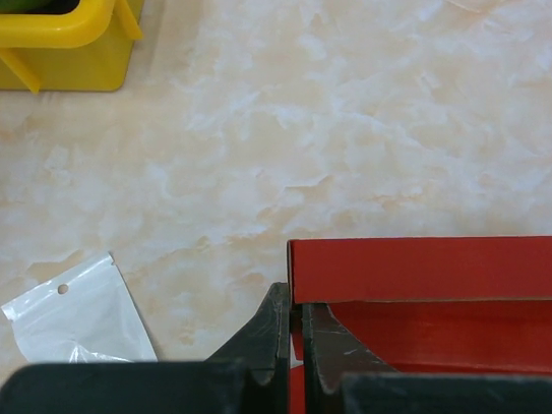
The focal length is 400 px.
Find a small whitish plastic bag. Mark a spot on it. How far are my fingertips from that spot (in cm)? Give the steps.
Where the fingertips would meet: at (298, 294), depth ≈ 14.9 cm
Small whitish plastic bag: at (79, 317), depth ≈ 20.6 cm
Ahead = object depth - fingertip depth = 20.6 - 14.9 = 5.7 cm
Right of the fingertips ≈ -11.4 cm
Down from the fingertips ≈ 2.0 cm
Total distance = √(ahead² + right² + down²) = √(5.7² + (-11.4)² + 2.0²) = 12.9 cm
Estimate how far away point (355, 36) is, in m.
0.27
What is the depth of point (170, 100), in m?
0.26
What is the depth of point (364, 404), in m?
0.03
